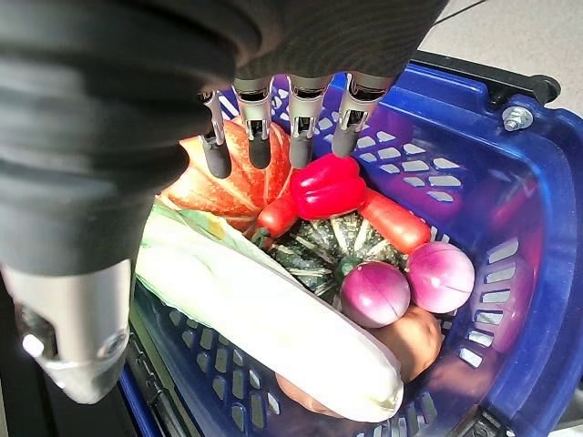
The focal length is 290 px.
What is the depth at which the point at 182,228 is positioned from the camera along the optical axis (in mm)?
281

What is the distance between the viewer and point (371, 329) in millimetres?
277

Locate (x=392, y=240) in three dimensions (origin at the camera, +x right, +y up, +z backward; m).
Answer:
(0.139, -0.010, -0.348)

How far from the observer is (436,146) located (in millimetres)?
224

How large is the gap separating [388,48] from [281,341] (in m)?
0.215

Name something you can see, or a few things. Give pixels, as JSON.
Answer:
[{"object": "red pepper", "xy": [328, 187]}]

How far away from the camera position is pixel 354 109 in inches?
5.14

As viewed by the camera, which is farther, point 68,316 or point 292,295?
point 292,295

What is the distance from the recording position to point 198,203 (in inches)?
13.21

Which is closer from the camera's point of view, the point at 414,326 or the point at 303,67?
the point at 303,67

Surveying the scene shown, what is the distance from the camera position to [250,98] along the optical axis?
5.47 inches

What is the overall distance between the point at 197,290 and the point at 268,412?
5.14 inches

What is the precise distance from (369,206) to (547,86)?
0.212 m

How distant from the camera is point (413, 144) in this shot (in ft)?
0.804

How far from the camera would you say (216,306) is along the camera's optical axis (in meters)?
0.250

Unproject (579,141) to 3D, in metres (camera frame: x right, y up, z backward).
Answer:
(0.160, 0.048, -0.149)

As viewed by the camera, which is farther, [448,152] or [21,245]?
[448,152]

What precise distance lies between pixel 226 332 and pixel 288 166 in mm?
231
